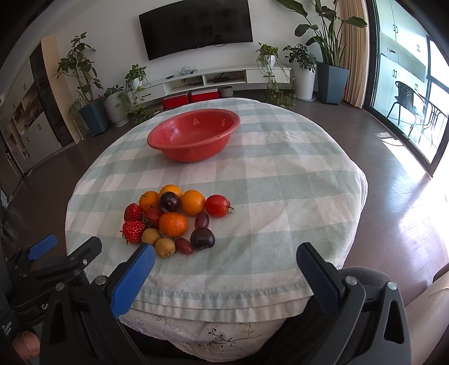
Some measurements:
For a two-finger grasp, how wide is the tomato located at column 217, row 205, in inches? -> Something like 1.3 in.
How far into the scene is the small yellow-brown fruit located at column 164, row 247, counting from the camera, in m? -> 0.198 m, roughly.
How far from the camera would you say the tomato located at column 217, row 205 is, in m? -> Around 0.229 m.
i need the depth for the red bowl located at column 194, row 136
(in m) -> 0.405 m.
